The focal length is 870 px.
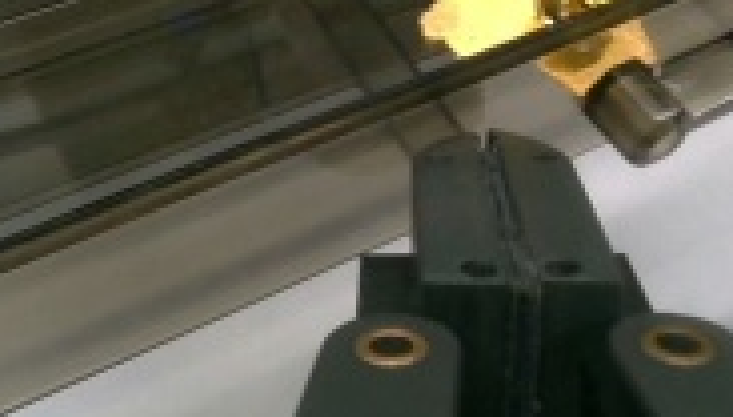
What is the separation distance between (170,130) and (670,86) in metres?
0.126

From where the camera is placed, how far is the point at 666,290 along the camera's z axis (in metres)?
0.183

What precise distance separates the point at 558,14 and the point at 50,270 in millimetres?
79

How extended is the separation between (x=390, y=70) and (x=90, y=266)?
0.038m

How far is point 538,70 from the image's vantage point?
0.307 ft

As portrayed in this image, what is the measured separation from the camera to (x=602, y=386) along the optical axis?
7.4cm

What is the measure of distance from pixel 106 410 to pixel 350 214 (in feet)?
0.343

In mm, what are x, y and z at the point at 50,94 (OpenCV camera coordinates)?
(-66, -24, 183)

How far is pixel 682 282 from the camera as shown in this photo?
184 millimetres

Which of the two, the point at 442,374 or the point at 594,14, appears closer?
the point at 442,374

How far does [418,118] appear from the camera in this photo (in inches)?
3.90

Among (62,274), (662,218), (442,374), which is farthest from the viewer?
(662,218)

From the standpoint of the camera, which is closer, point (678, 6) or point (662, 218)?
point (678, 6)

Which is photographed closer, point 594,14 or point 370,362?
point 370,362

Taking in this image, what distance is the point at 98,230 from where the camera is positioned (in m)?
0.088

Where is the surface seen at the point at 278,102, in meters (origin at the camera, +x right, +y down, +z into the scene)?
(-0.021, -0.026, 0.212)

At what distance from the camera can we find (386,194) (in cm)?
9.0

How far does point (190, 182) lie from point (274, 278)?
0.021m

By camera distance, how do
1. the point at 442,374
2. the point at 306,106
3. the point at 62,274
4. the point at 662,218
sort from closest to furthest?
1. the point at 442,374
2. the point at 62,274
3. the point at 662,218
4. the point at 306,106

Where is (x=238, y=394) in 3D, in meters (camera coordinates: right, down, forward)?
(-0.025, 0.037, 0.175)

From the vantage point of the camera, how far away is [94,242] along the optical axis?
0.291 ft

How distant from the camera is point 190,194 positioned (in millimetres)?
90

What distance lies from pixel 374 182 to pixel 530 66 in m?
0.021
